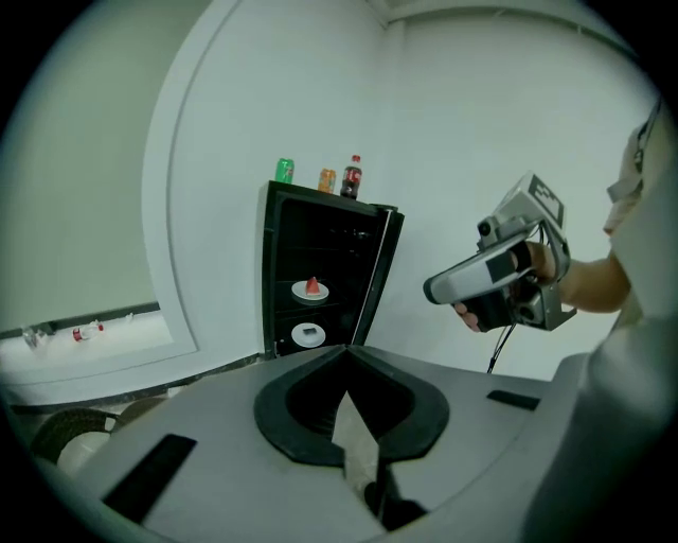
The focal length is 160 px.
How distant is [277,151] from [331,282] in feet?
2.084

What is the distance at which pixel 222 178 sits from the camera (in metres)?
0.466

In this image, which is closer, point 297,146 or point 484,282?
point 484,282

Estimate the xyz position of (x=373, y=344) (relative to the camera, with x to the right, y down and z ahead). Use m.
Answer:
(0.213, 0.502, 1.020)

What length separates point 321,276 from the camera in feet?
2.592

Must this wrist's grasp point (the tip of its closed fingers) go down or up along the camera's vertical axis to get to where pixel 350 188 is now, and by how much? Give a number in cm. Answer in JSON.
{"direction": "up", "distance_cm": 33.0}

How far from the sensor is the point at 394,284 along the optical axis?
2.921ft

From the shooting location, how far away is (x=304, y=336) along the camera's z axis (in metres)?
0.662

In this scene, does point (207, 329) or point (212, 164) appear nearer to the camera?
point (212, 164)

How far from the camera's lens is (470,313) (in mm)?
142

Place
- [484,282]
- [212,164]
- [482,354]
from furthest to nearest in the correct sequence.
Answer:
[482,354]
[212,164]
[484,282]

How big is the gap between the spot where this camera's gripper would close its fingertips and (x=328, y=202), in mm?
368

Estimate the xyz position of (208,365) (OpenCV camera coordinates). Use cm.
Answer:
(-74.1, 52.7, 65.4)

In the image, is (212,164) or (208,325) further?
(208,325)

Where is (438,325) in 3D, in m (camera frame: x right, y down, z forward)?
(0.487, 0.278, 0.719)

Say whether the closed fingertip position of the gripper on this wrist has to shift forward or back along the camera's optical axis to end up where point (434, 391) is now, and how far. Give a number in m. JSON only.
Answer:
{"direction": "back", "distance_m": 0.059}

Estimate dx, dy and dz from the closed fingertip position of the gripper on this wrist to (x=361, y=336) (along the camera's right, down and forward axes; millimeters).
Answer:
(77, 233, 548)

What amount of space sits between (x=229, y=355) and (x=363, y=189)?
1.250 meters

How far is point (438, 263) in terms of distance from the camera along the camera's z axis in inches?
28.11

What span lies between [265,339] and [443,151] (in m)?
1.107

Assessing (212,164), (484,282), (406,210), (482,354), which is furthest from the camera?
(406,210)

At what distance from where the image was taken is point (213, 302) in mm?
600

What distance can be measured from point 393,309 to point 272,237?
0.787 meters

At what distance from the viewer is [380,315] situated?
0.969m

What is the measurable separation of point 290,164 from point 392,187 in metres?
0.580

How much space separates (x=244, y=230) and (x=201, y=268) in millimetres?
236

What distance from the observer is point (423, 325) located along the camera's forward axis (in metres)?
0.778
